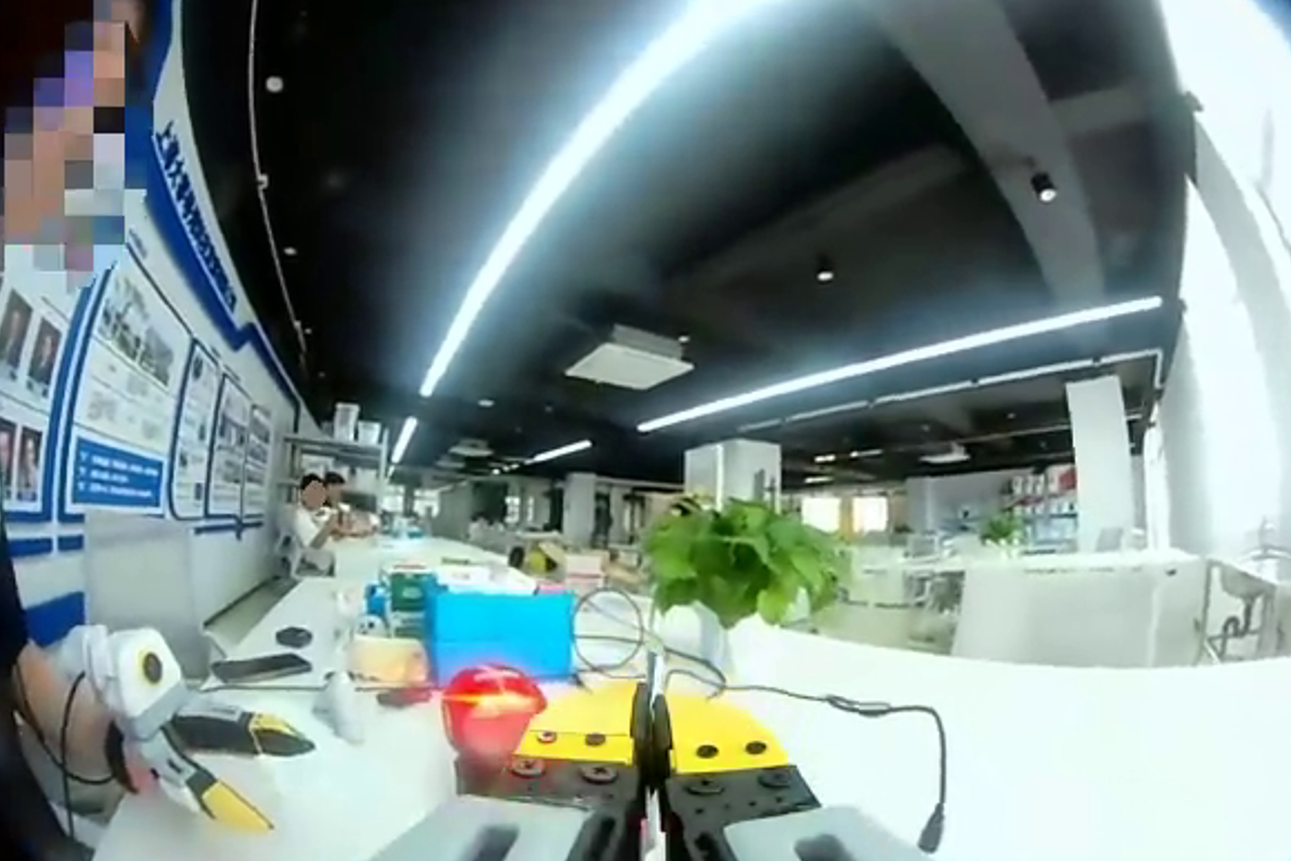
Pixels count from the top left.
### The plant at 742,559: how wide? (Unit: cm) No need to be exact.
19 cm

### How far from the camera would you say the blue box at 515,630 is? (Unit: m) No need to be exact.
0.65 m

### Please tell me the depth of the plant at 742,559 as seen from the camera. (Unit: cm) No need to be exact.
74 cm

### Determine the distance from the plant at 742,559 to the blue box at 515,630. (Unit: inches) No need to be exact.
15 in

